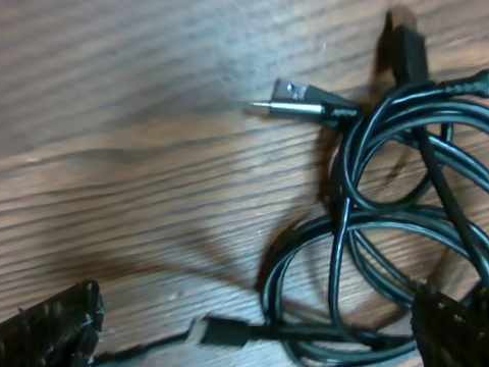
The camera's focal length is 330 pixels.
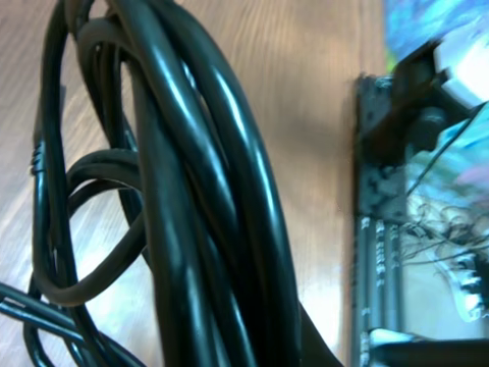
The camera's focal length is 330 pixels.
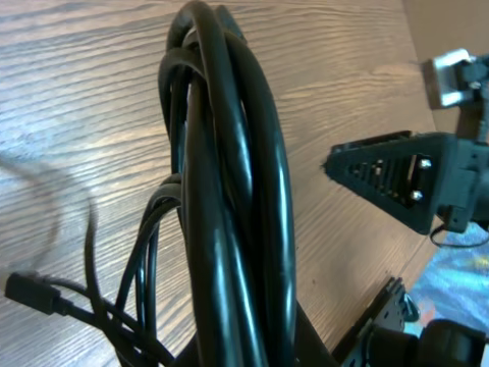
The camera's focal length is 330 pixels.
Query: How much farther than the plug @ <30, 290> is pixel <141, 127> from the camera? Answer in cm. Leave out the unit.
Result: 7.7
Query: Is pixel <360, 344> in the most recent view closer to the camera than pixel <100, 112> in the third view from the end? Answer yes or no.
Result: No.
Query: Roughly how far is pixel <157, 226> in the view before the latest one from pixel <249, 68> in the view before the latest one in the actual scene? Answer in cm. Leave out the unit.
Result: 46.3
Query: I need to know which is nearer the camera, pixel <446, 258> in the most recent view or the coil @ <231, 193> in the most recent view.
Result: coil @ <231, 193> in the most recent view
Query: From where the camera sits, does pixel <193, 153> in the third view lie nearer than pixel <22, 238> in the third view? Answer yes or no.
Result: Yes.
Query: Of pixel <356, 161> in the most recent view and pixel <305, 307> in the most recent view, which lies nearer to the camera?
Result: pixel <356, 161> in the most recent view
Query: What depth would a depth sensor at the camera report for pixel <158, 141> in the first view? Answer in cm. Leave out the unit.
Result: 15.0
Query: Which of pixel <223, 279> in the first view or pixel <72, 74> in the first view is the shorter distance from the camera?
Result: pixel <72, 74> in the first view
